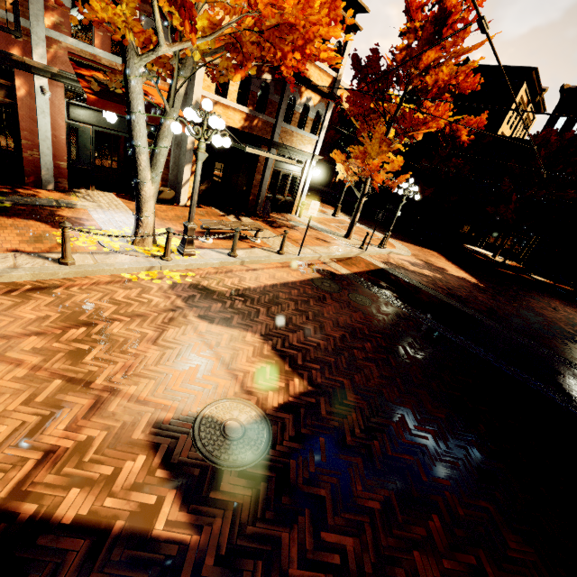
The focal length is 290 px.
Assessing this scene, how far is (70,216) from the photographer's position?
26.0 feet

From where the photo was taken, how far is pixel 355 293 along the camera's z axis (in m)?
9.18

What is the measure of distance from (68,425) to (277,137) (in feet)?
43.9

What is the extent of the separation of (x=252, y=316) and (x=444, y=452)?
4.16m

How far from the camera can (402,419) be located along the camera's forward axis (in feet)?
15.9

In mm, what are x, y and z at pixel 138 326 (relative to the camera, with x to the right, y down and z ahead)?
(-2602, 664, 5000)

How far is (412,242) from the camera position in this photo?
21.0 metres

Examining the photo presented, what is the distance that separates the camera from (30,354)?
3912 mm

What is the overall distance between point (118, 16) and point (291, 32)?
2979 millimetres

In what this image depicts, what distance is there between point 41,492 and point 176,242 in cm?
670

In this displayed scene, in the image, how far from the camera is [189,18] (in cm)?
425

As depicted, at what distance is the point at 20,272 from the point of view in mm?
5133

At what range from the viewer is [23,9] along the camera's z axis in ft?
24.1

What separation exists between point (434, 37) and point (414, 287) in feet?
29.1

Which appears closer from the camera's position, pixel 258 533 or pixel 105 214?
pixel 258 533

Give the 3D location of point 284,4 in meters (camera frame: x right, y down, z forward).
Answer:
(-0.07, -5.06, 5.13)

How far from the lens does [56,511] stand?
2.58m

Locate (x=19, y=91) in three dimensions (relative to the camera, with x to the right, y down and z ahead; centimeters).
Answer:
(-742, -543, 795)

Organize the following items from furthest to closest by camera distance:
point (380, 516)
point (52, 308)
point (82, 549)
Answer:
point (52, 308) → point (380, 516) → point (82, 549)

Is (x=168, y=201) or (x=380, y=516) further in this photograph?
(x=168, y=201)

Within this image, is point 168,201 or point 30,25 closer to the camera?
point 30,25

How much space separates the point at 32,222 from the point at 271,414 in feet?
24.4

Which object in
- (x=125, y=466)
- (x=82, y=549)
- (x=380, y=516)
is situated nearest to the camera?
(x=82, y=549)
